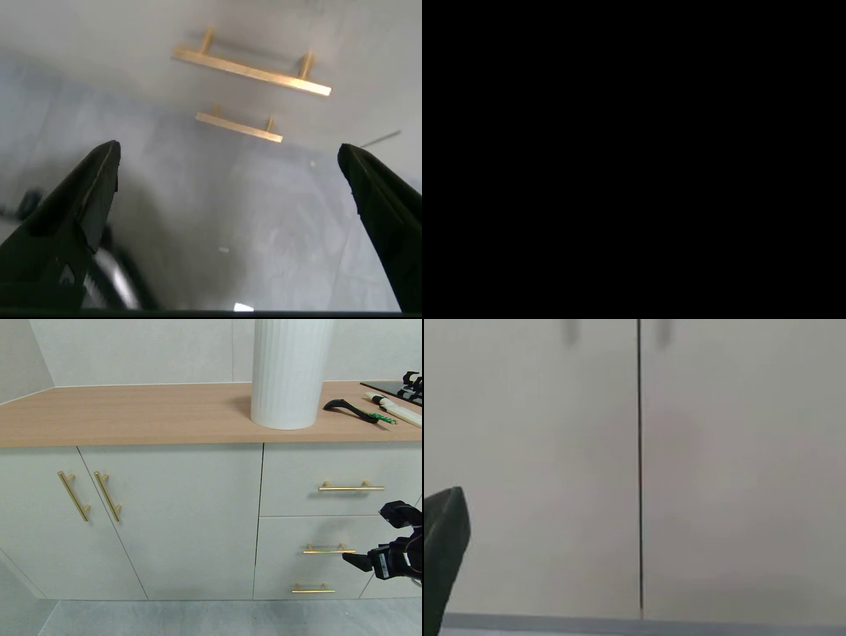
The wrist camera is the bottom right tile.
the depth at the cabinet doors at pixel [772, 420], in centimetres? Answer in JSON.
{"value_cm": 51.2}
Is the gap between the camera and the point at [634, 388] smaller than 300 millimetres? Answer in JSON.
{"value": false}
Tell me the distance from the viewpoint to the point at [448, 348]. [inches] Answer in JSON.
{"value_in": 19.1}
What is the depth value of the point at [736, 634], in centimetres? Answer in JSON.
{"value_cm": 82.3}
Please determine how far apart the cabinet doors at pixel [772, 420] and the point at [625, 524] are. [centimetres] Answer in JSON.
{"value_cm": 19.2}
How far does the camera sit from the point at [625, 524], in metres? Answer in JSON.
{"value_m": 0.597}
